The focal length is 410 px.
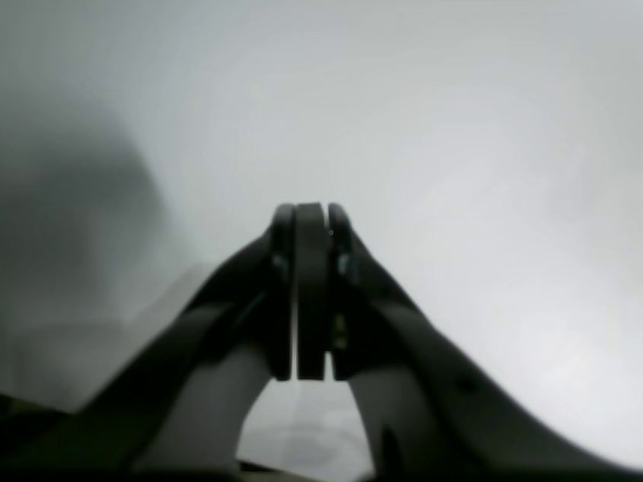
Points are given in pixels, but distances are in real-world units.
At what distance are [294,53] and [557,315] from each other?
18.5 cm

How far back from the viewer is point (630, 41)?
21.2 cm

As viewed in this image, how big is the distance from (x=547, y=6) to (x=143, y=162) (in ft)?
0.730

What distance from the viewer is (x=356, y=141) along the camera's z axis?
0.209 m

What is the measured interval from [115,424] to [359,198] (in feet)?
0.545

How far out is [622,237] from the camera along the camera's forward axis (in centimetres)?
20.4

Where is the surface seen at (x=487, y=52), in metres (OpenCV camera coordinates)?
(0.084, -0.096, 0.212)

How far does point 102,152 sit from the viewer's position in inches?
8.29

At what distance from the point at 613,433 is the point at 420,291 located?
0.111 metres

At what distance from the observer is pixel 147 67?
213 mm

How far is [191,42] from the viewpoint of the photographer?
8.43 inches

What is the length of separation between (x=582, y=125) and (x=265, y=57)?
0.540ft

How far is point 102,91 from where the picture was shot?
0.697 ft

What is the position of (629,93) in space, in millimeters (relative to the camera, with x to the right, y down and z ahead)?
(154, -74, 210)

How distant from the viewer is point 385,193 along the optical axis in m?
0.207

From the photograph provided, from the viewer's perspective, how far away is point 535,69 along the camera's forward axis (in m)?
0.211

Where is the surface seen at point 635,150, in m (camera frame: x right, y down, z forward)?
(0.155, -0.045, 0.208)

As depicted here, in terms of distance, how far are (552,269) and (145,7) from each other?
24.9 cm
